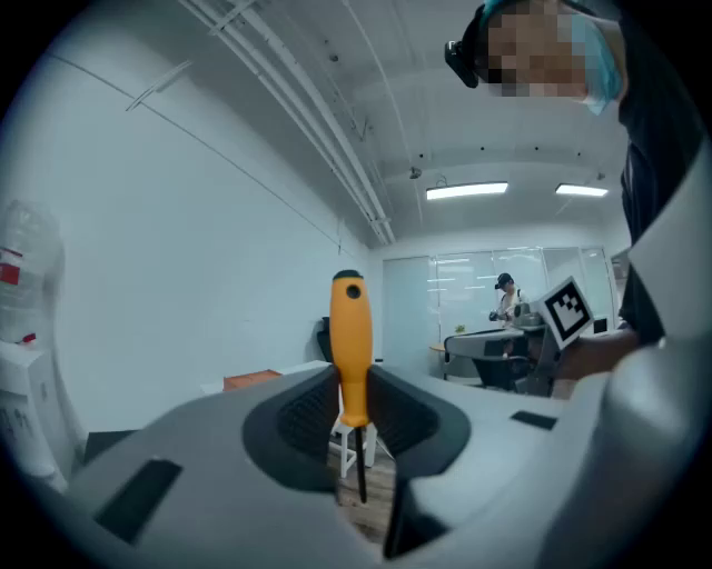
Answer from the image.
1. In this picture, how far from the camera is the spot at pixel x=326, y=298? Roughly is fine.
about 2.0 m
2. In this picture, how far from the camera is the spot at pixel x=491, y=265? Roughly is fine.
about 2.7 m
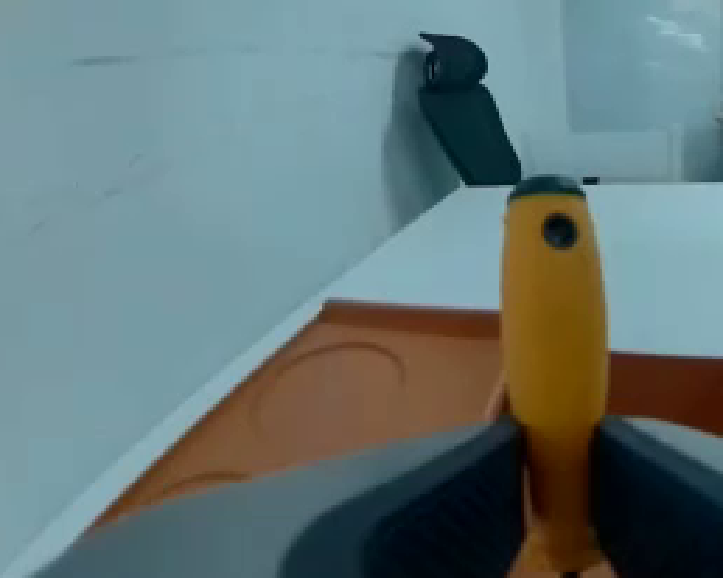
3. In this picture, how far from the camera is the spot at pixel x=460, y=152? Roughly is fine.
about 1.1 m
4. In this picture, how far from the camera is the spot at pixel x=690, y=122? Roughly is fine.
about 2.0 m
